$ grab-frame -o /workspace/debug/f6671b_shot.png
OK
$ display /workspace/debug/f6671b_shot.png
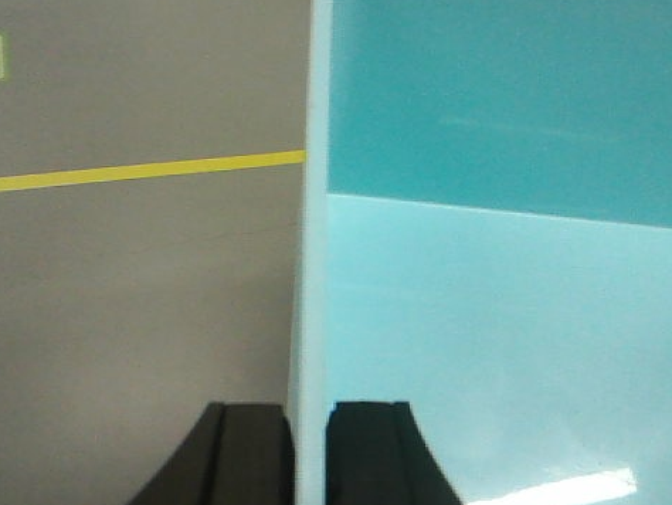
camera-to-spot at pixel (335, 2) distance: 0.202 m.
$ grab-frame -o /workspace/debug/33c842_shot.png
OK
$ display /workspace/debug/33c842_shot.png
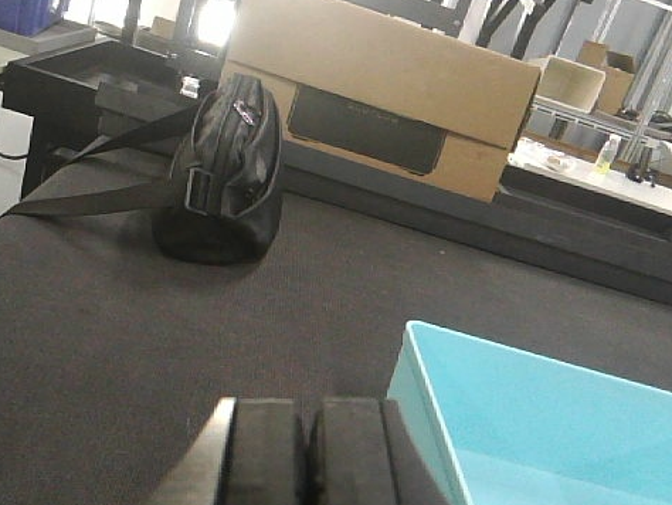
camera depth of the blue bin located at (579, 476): 0.604 m.
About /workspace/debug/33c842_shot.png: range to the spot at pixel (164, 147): 1.026 m.
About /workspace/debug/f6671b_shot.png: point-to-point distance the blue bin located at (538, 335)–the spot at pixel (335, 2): 0.124 m.
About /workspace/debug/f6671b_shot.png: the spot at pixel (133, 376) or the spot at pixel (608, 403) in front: The spot at pixel (608, 403).
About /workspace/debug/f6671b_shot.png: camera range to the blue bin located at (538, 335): 0.236 m.
